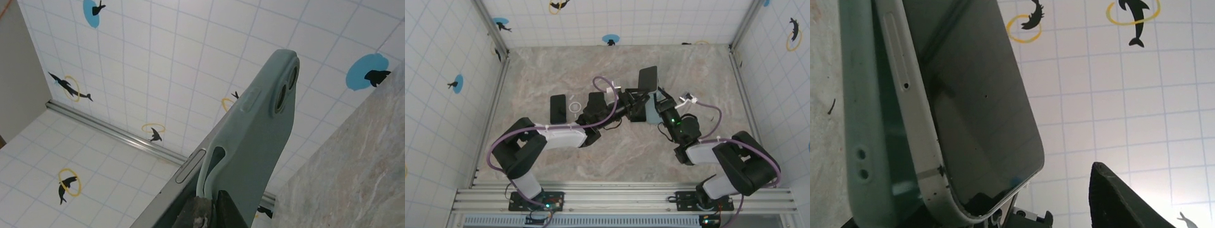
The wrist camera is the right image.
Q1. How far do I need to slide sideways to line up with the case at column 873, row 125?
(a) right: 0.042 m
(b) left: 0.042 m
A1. (b)

